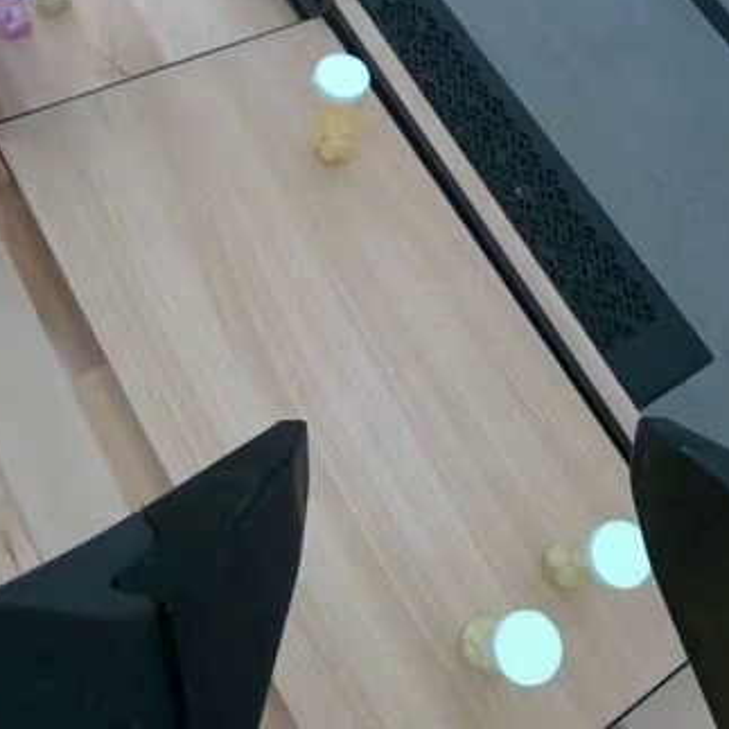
After mirroring the image top-to-bottom, on which side of the gripper, right or left, would the pale yellow bottle at pixel (339,77) sit?
Options: left | right

left

To wedge a folded napkin into the gap between the pale yellow bottle at pixel (339,77) and the small white-capped yellowish medicine bottle at pixel (515,639), which side of the pale yellow bottle at pixel (339,77) should it go against, from the camera's view: left or right?
Options: right | left

right

If this photo were flipped upside down, would the small white-capped yellowish medicine bottle at pixel (515,639) appear above the pale yellow bottle at pixel (339,77)?
Options: yes | no

yes

